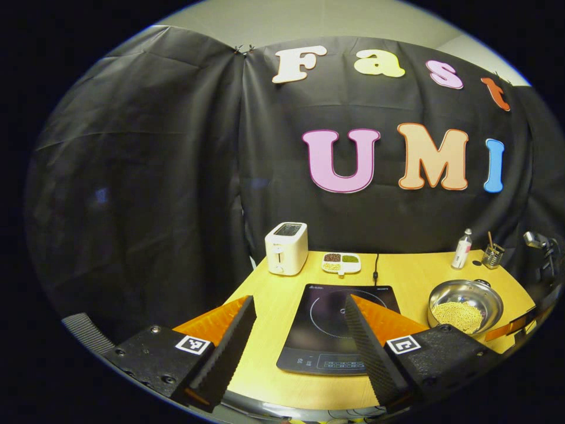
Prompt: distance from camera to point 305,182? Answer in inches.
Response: 30.6

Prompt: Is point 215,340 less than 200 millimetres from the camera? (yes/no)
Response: Yes.

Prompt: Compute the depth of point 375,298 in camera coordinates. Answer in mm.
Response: 409

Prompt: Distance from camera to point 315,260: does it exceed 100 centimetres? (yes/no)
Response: No.

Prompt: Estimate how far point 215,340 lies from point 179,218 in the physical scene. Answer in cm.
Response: 58.6

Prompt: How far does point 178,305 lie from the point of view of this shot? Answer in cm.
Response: 53.2

